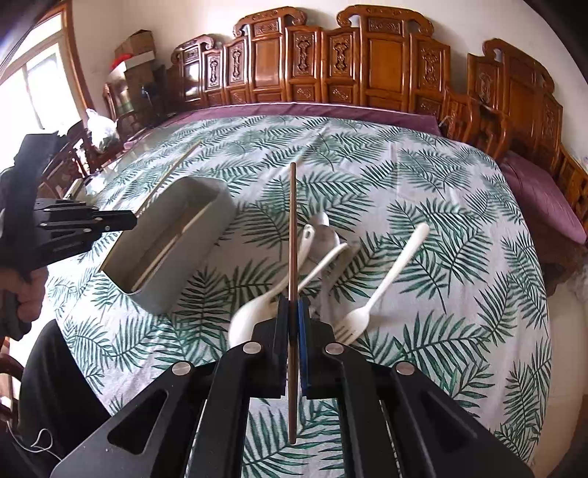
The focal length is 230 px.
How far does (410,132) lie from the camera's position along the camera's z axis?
48.8cm

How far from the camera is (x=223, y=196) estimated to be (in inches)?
11.63

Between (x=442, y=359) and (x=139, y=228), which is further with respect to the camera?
(x=139, y=228)

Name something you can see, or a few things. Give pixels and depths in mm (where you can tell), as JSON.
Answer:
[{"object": "white spoon", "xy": [257, 313], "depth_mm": 207}, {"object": "palm-leaf cloth", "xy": [441, 205], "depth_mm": 311}, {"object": "purple cushion", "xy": [543, 191]}, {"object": "box", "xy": [191, 265], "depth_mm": 271}, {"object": "brown chopstick", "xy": [293, 228]}, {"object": "white fork", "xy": [382, 290], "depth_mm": 231}]

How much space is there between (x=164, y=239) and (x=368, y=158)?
40.6 centimetres

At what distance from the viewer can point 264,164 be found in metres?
0.433

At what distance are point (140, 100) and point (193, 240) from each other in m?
1.971

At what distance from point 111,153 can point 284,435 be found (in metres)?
2.110

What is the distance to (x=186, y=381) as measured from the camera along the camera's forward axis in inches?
2.37

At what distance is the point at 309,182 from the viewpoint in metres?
0.376

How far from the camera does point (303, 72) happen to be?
1018 mm

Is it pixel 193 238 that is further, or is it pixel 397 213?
pixel 397 213

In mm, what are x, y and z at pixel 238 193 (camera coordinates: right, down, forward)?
(-94, -96, 380)

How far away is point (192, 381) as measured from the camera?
62 mm

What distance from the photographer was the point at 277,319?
10.1cm

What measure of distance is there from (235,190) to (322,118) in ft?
1.296

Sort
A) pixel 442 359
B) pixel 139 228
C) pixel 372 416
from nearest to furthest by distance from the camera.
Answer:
pixel 372 416
pixel 442 359
pixel 139 228

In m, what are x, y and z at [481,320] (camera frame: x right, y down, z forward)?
(0.221, 0.084, 0.186)
